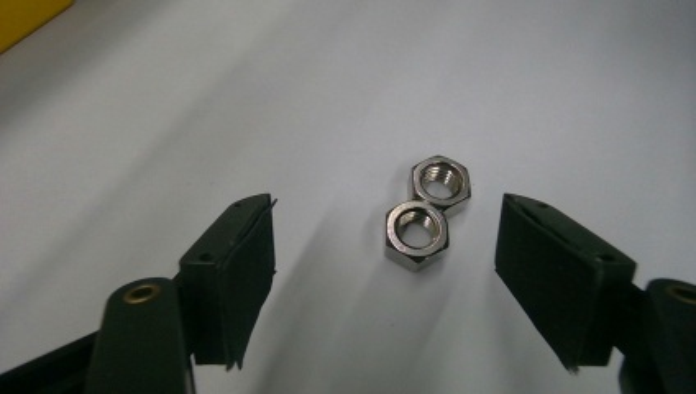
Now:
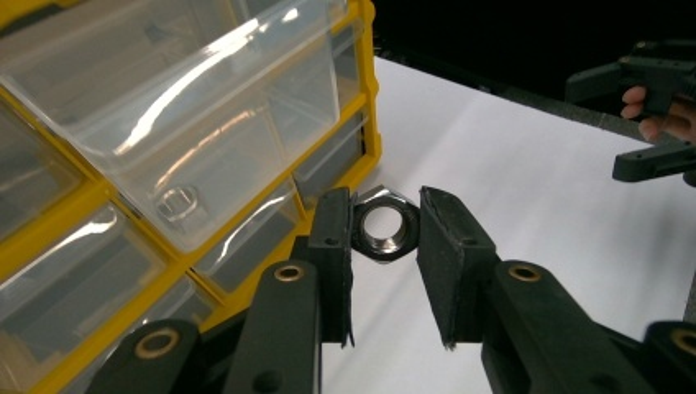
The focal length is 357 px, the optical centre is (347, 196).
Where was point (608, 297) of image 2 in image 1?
[630, 140]
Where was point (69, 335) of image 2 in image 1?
out of view
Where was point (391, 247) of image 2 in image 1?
moved
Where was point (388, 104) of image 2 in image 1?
out of view
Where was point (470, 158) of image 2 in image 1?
out of view
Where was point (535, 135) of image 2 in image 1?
out of view
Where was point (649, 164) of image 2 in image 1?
moved
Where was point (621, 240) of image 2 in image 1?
[642, 30]
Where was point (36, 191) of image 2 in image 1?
out of view
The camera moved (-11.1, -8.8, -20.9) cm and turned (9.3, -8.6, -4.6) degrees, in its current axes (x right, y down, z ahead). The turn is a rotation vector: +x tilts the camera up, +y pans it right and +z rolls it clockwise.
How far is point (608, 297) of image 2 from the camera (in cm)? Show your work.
Same point in image 1: (630, 140)
Lens distortion: small
Corrected for the turn = (630, 140) rotated by (-9.3, 8.6, 4.6) degrees = (729, 223)
Disparity in x = 729 - 608 = 121 px
Pixels from centre = 729 - 347 = 382 px
Depth = (focal length * move right - pixels from centre * move ahead) / disparity = (357 * (-11.1) - 382 * (-20.9)) / 121 = (-3962.7 - (-7983.8)) / 121 = 4021.1 / 121 = 33.2 cm
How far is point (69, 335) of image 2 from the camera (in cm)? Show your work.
Same point in image 1: out of view, so can't triangulate
Depth ≈ 22.7 cm
